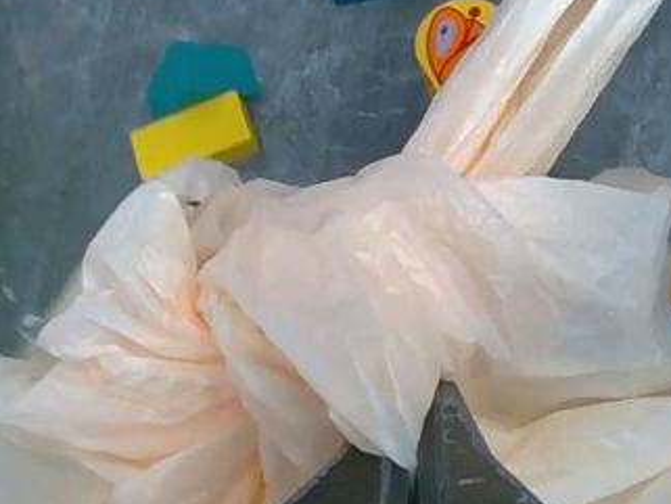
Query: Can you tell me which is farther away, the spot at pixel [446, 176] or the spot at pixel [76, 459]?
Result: I think the spot at pixel [76, 459].
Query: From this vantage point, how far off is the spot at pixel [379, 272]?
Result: I'd estimate 12.6 cm.
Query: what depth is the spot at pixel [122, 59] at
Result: Its depth is about 43.0 cm.
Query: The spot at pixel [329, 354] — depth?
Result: Estimated at 12.4 cm.
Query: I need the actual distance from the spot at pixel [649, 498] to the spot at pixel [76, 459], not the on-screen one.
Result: roughly 10.3 cm
